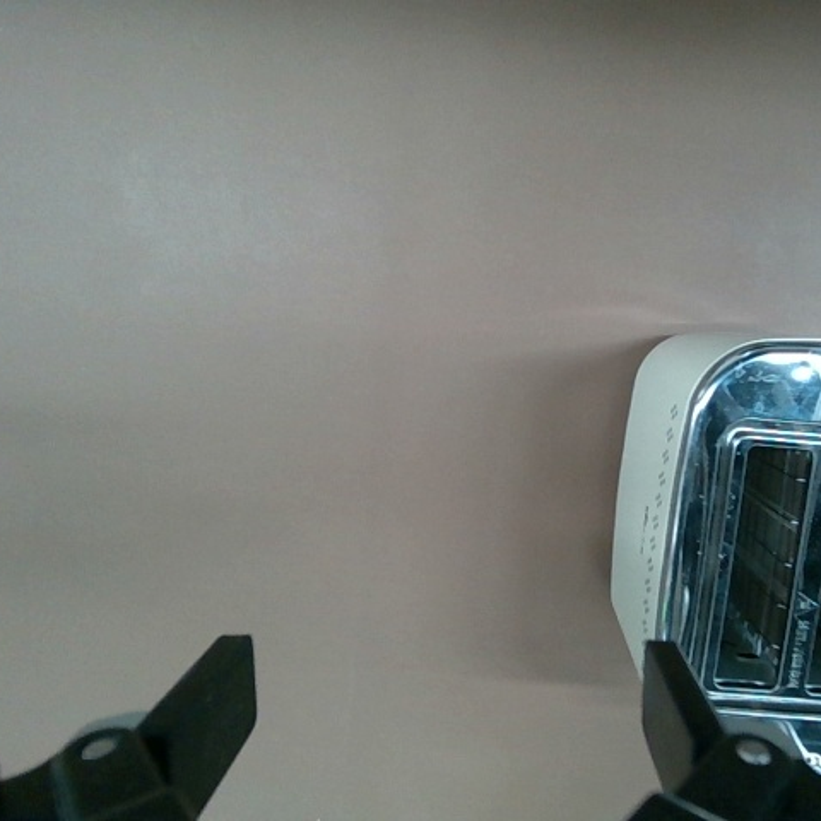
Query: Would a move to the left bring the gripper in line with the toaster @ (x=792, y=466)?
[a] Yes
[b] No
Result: b
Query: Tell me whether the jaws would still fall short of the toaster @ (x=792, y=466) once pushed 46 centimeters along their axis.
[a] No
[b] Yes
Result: a
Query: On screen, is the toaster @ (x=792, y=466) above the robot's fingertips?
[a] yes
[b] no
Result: a
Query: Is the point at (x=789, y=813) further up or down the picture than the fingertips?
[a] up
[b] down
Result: b
